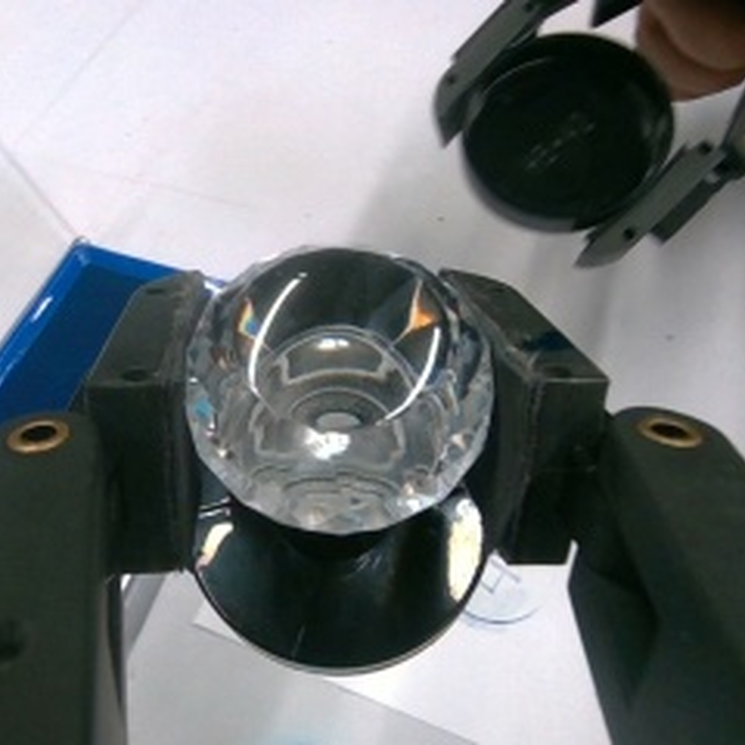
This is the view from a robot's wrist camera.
- Can you tell whether the dark round cap is broader than 3 centimeters? Write 1 for yes and 0 for no.
- 1
- How far back from the lens is the dark round cap?
- Roughly 18.0 centimeters from the viewpoint.
